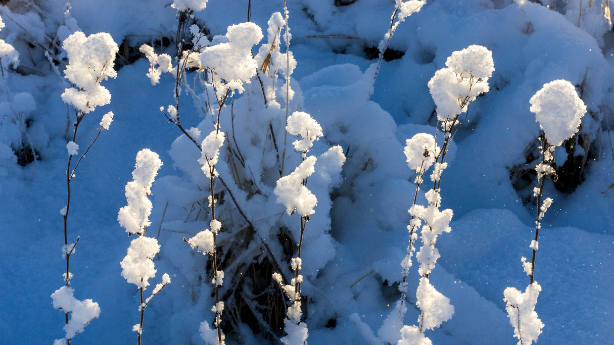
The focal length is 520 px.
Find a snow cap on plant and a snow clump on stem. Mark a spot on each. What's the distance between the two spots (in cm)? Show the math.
Snow cap on plant: at (139, 192), depth ≈ 58.7 cm
Snow clump on stem: at (88, 69), depth ≈ 59.0 cm
Difference in the image plane ≈ 15.2 cm
Depth difference = 59.0 − 58.7 = 0.3 cm
Total distance = √(difference in the image plane² + depth difference²) = √(15.2² + 0.3²) = 15.2 cm
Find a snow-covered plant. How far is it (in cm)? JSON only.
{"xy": [431, 155], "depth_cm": 61.1}
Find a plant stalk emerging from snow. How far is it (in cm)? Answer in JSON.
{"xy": [518, 303], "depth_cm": 57.8}
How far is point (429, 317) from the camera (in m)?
0.625
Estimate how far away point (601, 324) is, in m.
0.857
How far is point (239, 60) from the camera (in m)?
0.577
